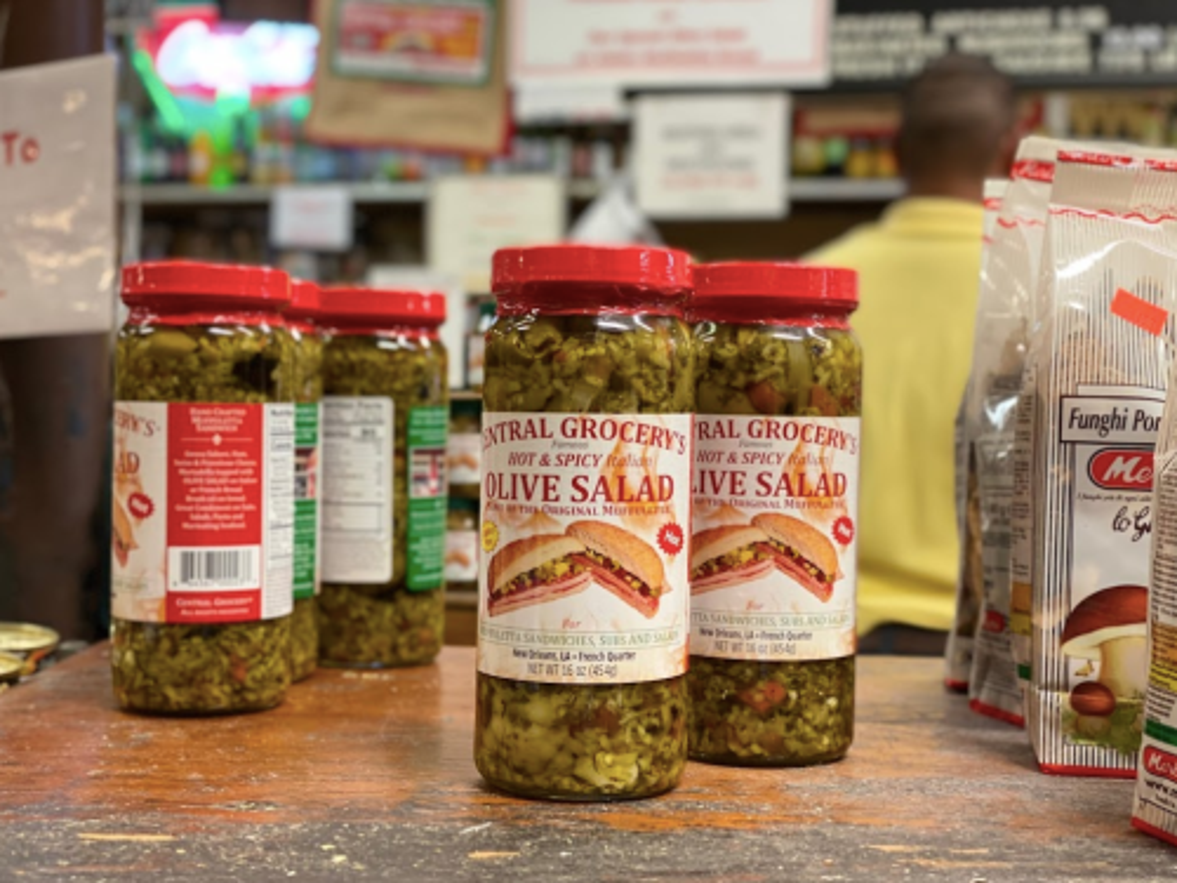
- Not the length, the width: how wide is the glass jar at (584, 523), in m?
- approx. 0.061 metres
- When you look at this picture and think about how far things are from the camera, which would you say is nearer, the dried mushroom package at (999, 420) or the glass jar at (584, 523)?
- the glass jar
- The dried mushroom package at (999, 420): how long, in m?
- approx. 0.205 metres
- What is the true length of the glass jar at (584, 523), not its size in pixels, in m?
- approx. 0.161 metres
